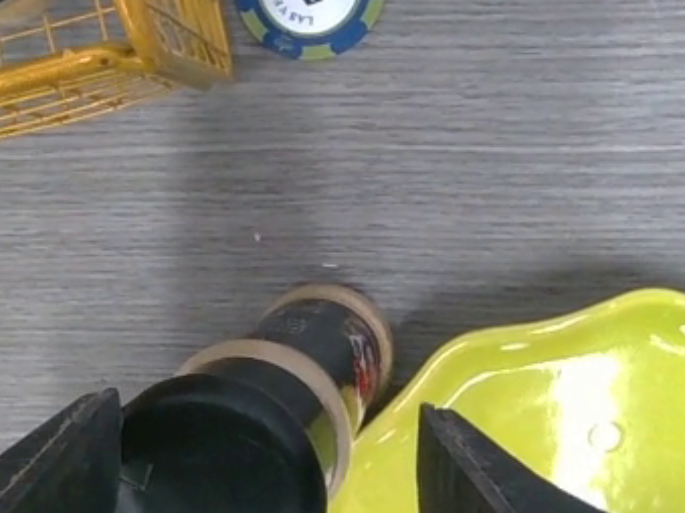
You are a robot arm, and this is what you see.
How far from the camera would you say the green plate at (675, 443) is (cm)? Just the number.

24.3

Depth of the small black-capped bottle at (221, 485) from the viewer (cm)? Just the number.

14.2

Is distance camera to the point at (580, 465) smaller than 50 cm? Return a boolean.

True

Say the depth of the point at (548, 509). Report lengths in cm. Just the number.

9.6

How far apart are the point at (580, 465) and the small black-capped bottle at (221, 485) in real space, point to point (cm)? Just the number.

13.5

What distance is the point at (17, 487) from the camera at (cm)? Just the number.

9.8

